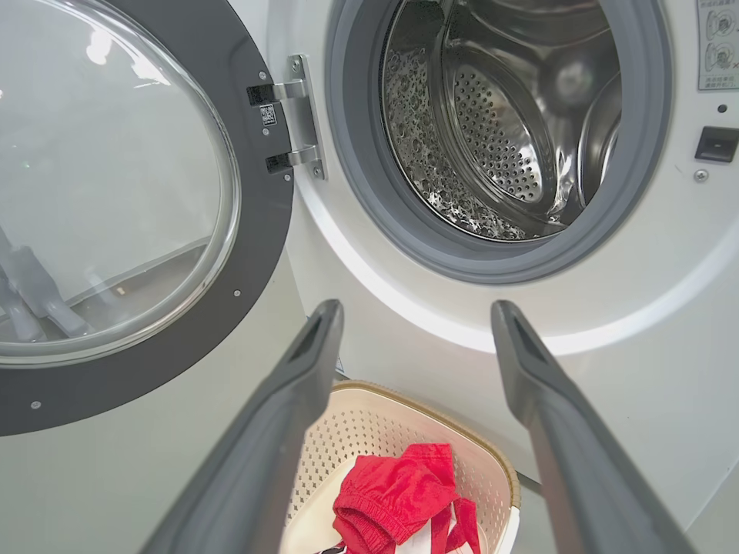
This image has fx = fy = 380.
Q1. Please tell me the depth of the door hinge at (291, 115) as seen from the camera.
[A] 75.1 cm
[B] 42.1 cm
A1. B

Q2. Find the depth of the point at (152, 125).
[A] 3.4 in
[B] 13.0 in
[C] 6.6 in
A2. B

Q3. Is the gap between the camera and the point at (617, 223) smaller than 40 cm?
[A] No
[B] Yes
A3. B

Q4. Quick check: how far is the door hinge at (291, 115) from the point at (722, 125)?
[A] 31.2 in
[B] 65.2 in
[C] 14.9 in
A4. C

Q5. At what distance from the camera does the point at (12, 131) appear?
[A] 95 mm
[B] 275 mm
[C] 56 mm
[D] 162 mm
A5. B

